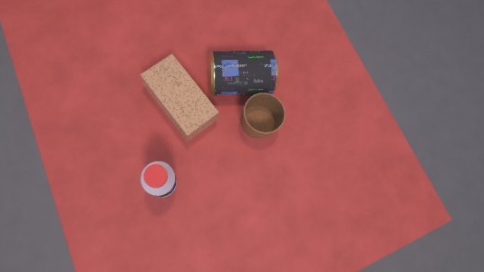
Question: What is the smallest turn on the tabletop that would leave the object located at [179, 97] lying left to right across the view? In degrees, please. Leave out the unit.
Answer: 51

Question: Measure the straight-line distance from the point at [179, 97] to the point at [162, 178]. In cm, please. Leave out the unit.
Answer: 14.9

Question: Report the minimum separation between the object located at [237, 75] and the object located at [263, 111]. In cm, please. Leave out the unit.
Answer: 0.8

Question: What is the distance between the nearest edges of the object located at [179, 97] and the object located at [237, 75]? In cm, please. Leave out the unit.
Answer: 1.4

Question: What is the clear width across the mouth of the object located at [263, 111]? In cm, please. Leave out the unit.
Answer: 6.3

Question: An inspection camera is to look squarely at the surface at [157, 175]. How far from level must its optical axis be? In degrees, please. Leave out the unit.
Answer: 90

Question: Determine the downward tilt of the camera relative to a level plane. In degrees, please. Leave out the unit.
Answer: 75

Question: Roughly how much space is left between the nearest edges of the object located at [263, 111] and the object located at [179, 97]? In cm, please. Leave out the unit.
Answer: 3.8

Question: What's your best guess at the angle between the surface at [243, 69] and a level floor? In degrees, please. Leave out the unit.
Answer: 13

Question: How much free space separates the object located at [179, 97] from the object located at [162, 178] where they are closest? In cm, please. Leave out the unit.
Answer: 5.4

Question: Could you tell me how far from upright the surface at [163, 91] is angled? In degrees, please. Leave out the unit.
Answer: 90

